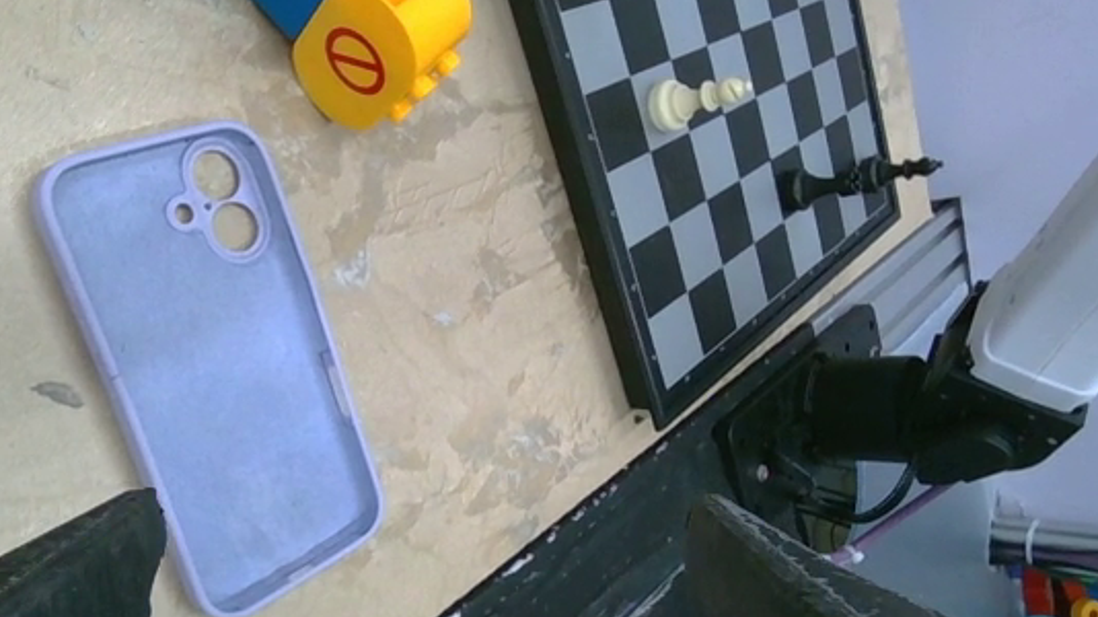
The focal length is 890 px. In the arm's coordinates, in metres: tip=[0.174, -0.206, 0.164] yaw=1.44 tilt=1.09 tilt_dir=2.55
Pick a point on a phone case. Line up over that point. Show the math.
Phone case: pixel (204, 325)
Where the gripper would land: (100, 472)
Offset right in the image: about 0.030 m
Offset up in the image: about 0.046 m
Image right, in the arm's axes = (cos(yaw), sin(yaw)) = (cos(1.44), sin(1.44)) = (0.130, 0.991)
Image up, in the arm's axes = (-sin(yaw), cos(yaw)) = (-0.991, 0.130)
Move = offset right * image right + offset up * image up = 0.030 * (0.130, 0.991) + 0.046 * (-0.991, 0.130) = (-0.042, 0.036) m
Goal = tip + move = (0.174, -0.206) + (-0.042, 0.036) = (0.132, -0.170) m
Length of the move = sqrt((-0.042)^2 + 0.036^2) = 0.055 m
Lined up to begin with (within 0.02 m)? 0.055 >= 0.02, so no
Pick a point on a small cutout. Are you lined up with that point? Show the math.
Small cutout: pixel (235, 221)
Where the gripper would land: (100, 472)
Offset right in the image: about 0.040 m
Offset up in the image: about 0.082 m
Image right, in the arm's axes = (cos(yaw), sin(yaw)) = (cos(1.44), sin(1.44)) = (0.130, 0.991)
Image up, in the arm's axes = (-sin(yaw), cos(yaw)) = (-0.991, 0.130)
Move = offset right * image right + offset up * image up = 0.040 * (0.130, 0.991) + 0.082 * (-0.991, 0.130) = (-0.076, 0.050) m
Goal = tip + move = (0.174, -0.206) + (-0.076, 0.050) = (0.098, -0.156) m
Length of the move = sqrt((-0.076)^2 + 0.050^2) = 0.091 m
Lined up (within 0.02 m)? 0.091 >= 0.02, so no
